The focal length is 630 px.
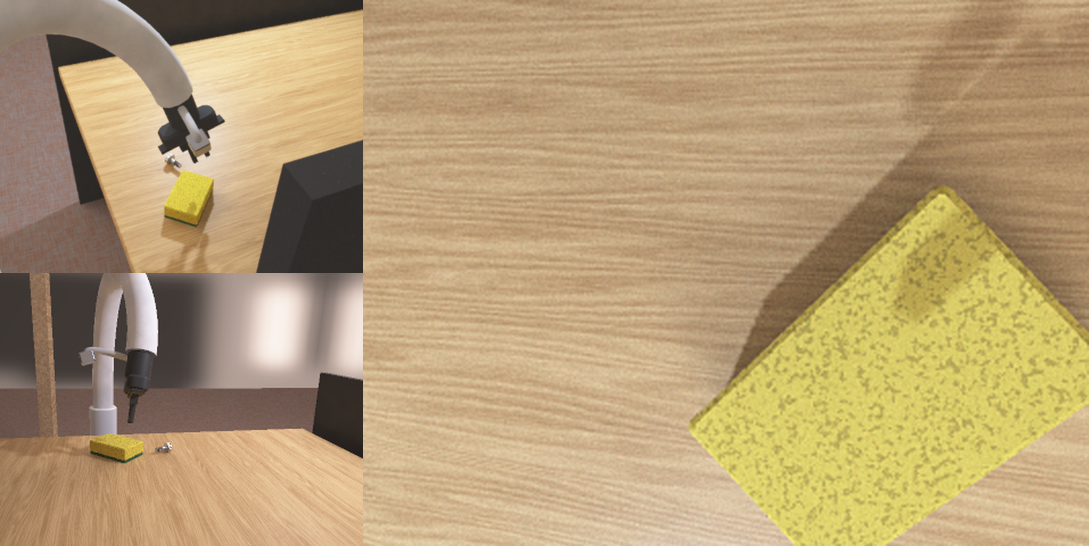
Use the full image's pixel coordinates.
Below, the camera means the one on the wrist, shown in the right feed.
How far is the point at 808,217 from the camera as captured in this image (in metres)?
0.20

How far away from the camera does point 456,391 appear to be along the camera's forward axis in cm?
25.9

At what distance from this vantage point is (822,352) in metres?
0.17

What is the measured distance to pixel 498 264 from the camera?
0.24 metres

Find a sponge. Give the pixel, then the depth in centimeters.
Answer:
(901, 388), 16.7 centimeters

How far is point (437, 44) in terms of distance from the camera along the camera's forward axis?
24.2 cm

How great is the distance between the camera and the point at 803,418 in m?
0.18

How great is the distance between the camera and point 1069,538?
0.608ft

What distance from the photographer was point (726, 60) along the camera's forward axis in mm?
207
